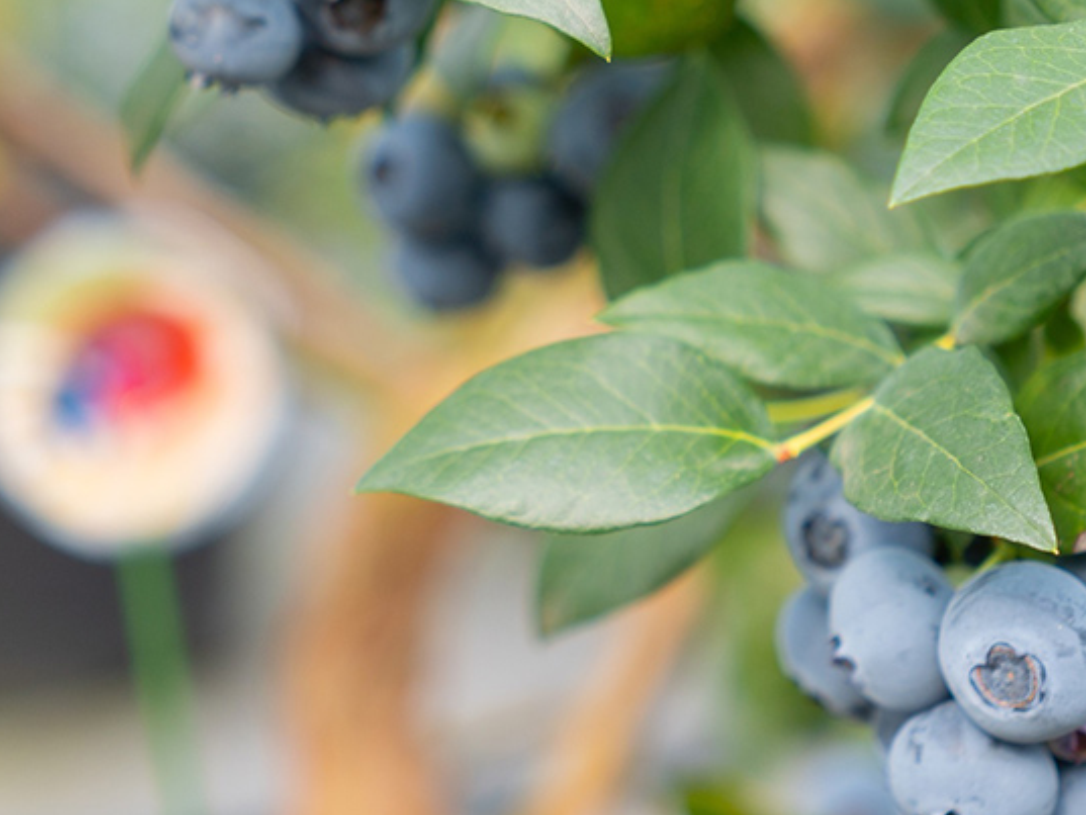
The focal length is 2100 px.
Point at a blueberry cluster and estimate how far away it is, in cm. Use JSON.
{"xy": [993, 670], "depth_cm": 18.6}
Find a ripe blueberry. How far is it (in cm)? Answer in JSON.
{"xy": [971, 783], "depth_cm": 19.2}
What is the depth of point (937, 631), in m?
0.194
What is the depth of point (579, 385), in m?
0.195
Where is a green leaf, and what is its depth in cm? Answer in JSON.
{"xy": [585, 437], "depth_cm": 19.2}
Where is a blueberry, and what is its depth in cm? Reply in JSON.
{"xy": [1026, 652], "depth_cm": 18.3}
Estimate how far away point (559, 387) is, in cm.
19.4
